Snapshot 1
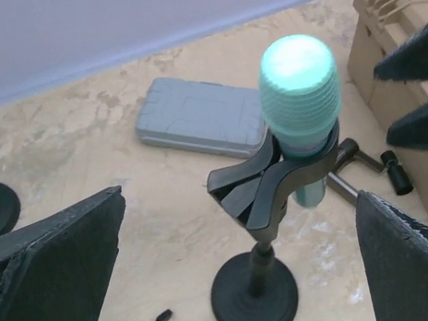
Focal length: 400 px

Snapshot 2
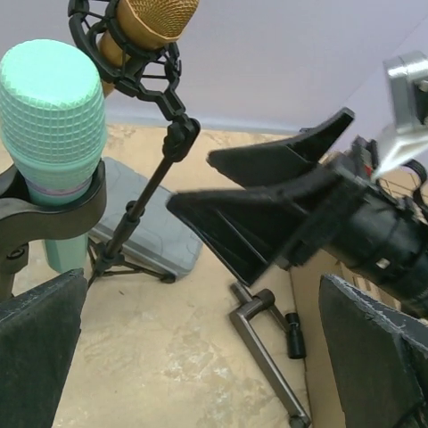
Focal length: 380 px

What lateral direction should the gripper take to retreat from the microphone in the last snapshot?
right
